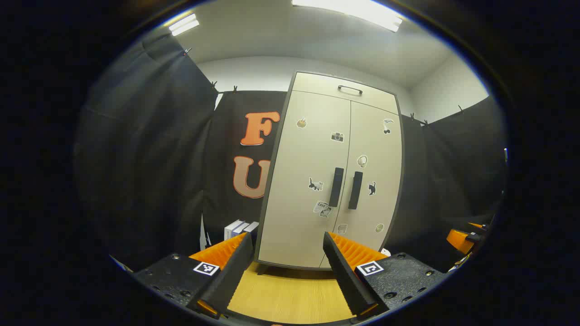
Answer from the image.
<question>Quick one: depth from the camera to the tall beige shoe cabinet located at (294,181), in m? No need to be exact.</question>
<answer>0.49 metres</answer>
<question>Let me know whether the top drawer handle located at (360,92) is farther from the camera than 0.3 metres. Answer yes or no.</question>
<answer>yes</answer>
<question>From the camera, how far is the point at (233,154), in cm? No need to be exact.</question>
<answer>106 centimetres</answer>
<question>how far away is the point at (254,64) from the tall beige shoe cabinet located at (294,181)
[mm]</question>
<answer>1646 millimetres</answer>
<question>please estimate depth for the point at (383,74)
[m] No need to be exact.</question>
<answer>1.42 metres</answer>
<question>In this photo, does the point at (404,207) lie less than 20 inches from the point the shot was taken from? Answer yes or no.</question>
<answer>no</answer>
